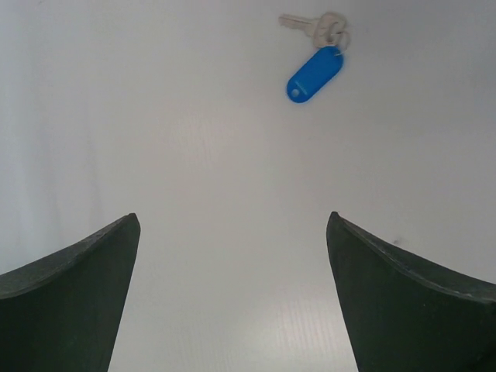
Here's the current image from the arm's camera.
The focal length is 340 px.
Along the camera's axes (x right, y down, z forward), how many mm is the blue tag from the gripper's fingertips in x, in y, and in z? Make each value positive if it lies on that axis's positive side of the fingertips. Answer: (64, -102, 93)
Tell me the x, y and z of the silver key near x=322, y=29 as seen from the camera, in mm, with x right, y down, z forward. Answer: (65, -116, 246)
